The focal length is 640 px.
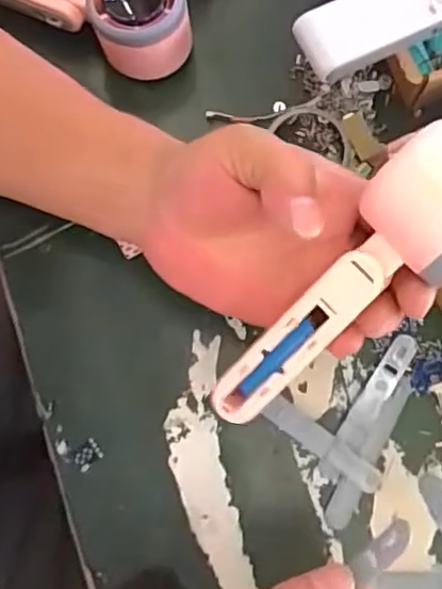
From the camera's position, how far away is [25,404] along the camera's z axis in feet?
1.748

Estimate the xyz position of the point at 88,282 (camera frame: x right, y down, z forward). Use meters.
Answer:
(-0.080, -0.009, 0.412)

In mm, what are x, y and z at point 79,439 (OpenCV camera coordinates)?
(-79, 81, 390)

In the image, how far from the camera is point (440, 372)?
393 mm

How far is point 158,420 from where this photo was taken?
15.49 inches

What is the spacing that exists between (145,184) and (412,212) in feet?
0.430

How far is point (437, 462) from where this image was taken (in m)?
0.389

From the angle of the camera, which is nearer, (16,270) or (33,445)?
(16,270)

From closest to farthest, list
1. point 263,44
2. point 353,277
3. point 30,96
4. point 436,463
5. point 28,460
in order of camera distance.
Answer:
1. point 353,277
2. point 30,96
3. point 436,463
4. point 263,44
5. point 28,460

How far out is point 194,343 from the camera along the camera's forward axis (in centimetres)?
40.2

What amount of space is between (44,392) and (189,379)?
0.272ft

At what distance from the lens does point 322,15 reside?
361 millimetres

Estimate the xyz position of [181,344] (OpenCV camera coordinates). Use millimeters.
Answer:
(-23, 29, 402)

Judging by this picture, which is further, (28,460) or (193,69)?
(28,460)

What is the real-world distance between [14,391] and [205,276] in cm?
27.2

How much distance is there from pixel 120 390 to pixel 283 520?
0.435 ft

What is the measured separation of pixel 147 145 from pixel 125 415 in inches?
6.34

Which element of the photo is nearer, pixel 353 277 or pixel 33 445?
pixel 353 277

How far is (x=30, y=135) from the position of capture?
34.8 cm

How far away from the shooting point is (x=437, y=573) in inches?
14.92

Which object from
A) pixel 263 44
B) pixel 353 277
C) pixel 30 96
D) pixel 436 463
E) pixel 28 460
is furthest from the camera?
pixel 28 460

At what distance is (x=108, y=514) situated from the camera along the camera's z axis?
0.384 metres

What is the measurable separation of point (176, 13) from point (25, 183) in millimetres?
134
